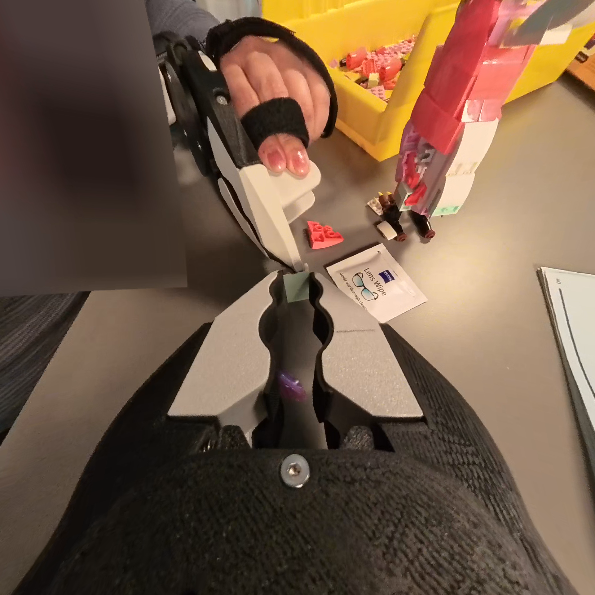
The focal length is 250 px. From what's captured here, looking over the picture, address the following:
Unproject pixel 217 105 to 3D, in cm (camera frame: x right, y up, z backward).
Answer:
(-4.2, 10.1, -13.1)

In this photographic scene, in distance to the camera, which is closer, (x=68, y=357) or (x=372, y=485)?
(x=372, y=485)

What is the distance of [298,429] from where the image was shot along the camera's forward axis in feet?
0.461

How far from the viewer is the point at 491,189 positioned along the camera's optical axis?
0.719 feet

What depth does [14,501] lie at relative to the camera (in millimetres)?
130

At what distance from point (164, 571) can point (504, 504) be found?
0.202 ft

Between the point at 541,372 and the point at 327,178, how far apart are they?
8.41 inches

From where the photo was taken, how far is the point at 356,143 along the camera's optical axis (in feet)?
0.818

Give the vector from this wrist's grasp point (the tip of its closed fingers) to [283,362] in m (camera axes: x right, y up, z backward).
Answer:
(-0.008, -0.055, -0.005)

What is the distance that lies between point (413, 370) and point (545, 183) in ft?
0.865

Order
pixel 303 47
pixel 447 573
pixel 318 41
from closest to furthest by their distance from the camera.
pixel 447 573 → pixel 303 47 → pixel 318 41

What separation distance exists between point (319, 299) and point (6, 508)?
19.4 centimetres

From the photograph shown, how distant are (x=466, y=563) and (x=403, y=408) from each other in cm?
2.9

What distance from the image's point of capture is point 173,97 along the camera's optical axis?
174 millimetres

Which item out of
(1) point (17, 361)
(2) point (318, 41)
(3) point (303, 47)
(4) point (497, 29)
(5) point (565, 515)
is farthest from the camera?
(2) point (318, 41)

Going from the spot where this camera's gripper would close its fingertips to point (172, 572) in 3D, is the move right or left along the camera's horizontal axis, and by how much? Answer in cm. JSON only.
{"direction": "left", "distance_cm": 1.9}

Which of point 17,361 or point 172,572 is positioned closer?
point 172,572

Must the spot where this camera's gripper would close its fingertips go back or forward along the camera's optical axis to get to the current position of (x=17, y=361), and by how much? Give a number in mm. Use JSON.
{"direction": "forward", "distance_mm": 51}

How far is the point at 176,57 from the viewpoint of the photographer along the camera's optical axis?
148 millimetres

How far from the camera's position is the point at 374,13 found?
308mm

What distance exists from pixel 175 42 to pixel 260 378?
0.199 meters

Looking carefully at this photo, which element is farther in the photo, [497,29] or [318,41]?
[318,41]

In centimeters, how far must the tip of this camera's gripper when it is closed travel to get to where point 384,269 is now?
7.2

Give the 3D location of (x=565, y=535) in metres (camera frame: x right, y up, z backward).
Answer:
(0.124, -0.110, -0.116)

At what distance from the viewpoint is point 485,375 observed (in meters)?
0.149

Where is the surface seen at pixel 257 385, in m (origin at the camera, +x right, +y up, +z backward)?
(-0.011, -0.025, -0.072)

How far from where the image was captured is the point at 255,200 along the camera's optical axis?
0.141 meters
